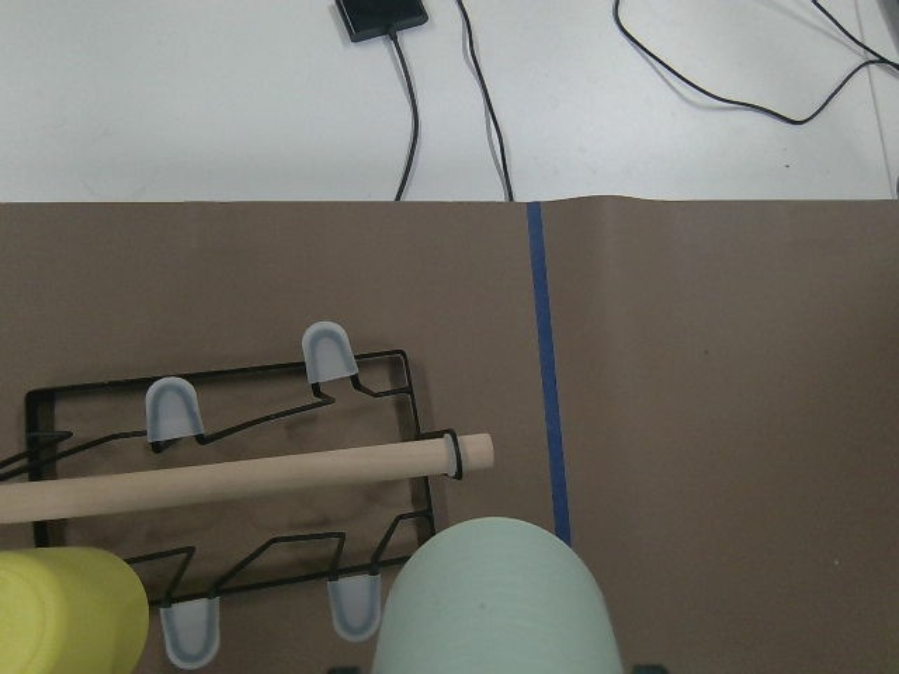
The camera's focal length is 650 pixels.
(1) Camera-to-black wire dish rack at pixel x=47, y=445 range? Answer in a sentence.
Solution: The black wire dish rack at pixel x=47, y=445 lies at roughly 38.4 cm from the camera.
